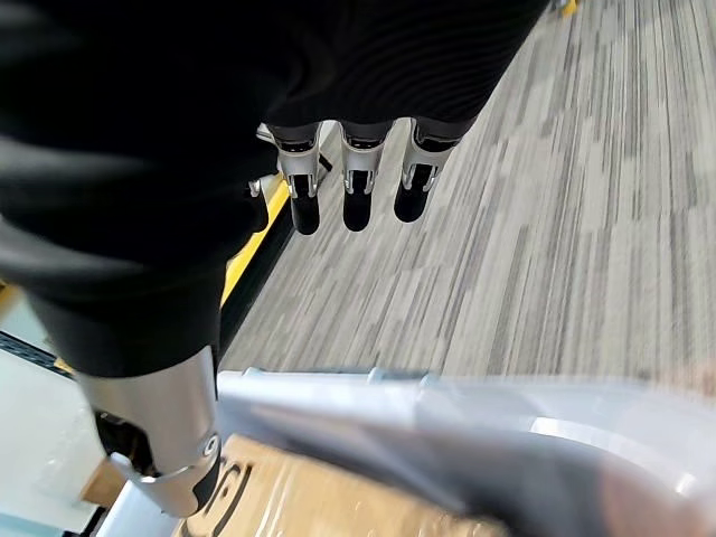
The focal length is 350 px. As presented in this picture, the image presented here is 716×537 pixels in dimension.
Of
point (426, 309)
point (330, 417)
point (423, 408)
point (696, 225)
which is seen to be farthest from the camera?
point (426, 309)

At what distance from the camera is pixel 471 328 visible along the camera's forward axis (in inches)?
26.31

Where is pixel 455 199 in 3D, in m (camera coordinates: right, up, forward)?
(0.296, 0.223, 0.908)

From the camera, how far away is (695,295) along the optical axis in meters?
0.440

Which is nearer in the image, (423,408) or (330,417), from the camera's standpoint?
(423,408)

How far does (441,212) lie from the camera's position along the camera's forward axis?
925 mm

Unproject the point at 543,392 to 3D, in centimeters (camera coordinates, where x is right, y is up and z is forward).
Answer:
(6.5, -3.4, 11.4)

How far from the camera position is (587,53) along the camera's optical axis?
0.855 metres

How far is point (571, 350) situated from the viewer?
0.511 meters

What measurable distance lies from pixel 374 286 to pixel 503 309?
39.1cm

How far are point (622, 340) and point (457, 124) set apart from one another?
20.44 inches

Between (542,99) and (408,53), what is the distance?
1.051 metres

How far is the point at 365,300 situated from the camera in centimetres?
96.8

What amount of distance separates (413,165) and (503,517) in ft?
0.457

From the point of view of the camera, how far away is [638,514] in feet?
0.298

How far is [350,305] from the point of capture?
99.8 cm

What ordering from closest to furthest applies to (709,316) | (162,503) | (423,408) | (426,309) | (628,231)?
(162,503), (423,408), (709,316), (628,231), (426,309)

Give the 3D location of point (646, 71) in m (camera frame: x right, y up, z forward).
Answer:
(0.621, 0.438, 0.706)

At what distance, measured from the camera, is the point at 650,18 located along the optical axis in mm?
770

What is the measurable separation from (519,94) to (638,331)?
30.05 inches

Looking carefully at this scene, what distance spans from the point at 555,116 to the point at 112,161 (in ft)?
3.330

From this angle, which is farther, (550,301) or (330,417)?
(550,301)

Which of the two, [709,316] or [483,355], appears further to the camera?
[483,355]
